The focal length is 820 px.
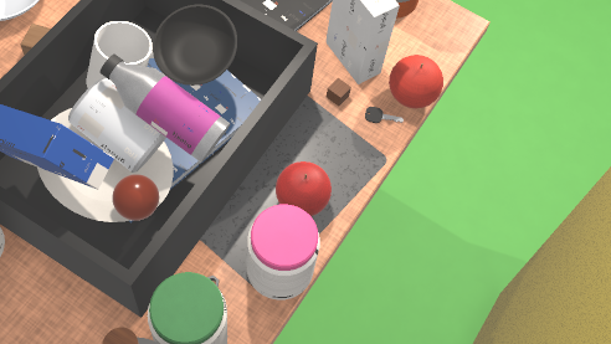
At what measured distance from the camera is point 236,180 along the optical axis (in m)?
1.081

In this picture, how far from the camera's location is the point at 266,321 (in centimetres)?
103.1

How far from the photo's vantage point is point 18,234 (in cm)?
104.6

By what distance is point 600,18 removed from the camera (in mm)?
2403

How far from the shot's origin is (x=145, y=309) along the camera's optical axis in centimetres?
101.9

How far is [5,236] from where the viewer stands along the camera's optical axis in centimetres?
105.4

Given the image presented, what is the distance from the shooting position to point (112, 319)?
40.03 inches

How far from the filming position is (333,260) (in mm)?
1998

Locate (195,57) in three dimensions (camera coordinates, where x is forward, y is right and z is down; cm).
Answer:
(109.3, -14.8, -15.4)

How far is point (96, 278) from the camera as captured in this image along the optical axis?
38.93 inches
